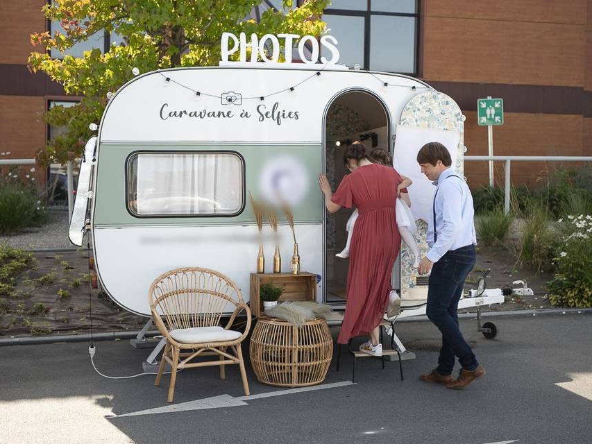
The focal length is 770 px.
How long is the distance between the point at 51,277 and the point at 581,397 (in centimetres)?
645

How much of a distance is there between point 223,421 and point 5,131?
1184 centimetres

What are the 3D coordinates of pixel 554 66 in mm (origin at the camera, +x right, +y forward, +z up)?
(6146, 18309, 3683)

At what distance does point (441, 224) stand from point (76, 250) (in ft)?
21.4

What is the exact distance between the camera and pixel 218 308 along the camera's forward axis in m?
6.92

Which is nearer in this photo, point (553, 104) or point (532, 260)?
point (532, 260)

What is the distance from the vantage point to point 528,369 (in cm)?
694

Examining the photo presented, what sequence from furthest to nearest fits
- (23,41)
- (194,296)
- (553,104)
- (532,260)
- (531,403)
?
(553,104), (23,41), (532,260), (194,296), (531,403)

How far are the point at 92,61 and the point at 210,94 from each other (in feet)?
9.55

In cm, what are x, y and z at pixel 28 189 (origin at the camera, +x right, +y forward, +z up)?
(-449, 1298, 54)

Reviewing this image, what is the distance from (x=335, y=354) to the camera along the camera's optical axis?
7.61 meters

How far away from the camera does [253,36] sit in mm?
7134

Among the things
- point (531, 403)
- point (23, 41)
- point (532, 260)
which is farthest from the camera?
point (23, 41)

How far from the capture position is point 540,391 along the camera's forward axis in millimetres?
6205

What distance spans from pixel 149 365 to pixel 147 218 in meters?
1.30

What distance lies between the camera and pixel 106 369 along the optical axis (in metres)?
6.99

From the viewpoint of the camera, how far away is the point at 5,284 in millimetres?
9324

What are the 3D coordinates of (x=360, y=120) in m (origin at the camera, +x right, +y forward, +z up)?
(0.73, 8.75, 1.15)

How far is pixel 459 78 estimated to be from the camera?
1769cm

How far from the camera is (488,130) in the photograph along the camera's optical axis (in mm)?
16659

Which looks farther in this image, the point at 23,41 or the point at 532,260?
the point at 23,41

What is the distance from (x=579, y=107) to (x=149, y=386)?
15.1 meters

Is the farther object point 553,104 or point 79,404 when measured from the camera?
point 553,104
